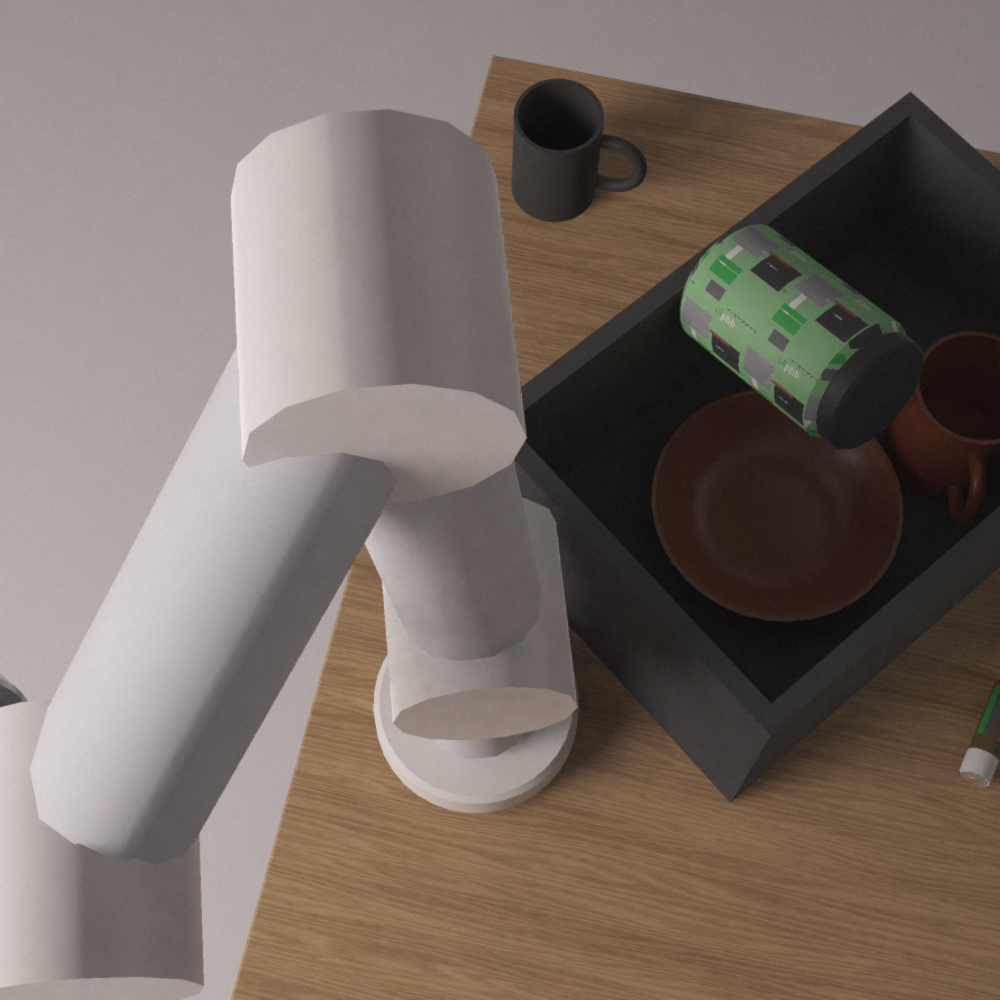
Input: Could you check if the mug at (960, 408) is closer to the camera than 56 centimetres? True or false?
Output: False.
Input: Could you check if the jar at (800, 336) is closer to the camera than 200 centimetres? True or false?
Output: True.
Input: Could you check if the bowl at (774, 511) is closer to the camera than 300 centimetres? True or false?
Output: True.
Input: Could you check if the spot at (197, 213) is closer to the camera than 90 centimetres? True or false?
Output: False.
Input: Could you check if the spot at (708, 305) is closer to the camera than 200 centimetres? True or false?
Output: True.
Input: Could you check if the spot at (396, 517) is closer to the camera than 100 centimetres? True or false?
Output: True.
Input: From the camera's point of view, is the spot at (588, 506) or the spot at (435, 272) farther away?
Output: spot at (588, 506)
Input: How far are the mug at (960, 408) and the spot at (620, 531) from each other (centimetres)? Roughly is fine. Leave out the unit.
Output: 27
